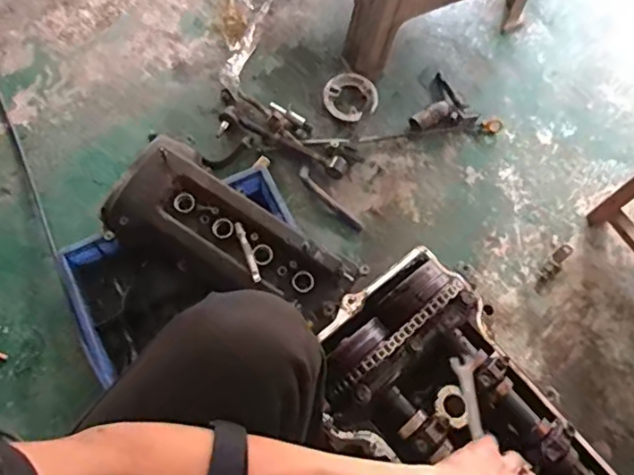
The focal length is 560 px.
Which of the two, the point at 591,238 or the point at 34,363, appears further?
the point at 591,238

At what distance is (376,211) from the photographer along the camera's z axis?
122.9cm

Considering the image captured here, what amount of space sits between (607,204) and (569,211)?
11.0cm

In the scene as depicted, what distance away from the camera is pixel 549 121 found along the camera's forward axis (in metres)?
1.356

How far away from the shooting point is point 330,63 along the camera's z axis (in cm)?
133.6

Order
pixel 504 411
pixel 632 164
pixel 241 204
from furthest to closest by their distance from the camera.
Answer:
pixel 632 164 → pixel 241 204 → pixel 504 411

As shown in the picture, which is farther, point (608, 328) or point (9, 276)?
point (608, 328)

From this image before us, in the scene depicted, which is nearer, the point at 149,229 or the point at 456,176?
the point at 149,229

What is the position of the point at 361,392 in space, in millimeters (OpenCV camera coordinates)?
(41, 145, 529)

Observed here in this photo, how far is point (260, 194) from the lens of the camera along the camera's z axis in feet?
3.724

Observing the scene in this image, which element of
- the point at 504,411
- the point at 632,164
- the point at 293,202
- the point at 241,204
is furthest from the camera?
the point at 632,164

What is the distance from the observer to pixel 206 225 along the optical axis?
1040 millimetres

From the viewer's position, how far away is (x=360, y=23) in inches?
47.03

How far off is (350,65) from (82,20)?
0.671 metres

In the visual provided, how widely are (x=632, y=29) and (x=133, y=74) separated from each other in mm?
1238

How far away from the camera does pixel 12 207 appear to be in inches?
45.45

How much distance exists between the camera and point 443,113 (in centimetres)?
128.8

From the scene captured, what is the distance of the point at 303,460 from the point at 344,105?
1.024 meters

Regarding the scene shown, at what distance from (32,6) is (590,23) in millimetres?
1370

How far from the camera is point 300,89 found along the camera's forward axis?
1.306 metres

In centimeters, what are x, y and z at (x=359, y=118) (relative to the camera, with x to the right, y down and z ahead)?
(9.4, -27.1, 128.1)

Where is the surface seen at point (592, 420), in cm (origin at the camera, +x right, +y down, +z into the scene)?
(56.3, 37.5, 118.9)

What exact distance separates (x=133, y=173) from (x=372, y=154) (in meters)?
0.525
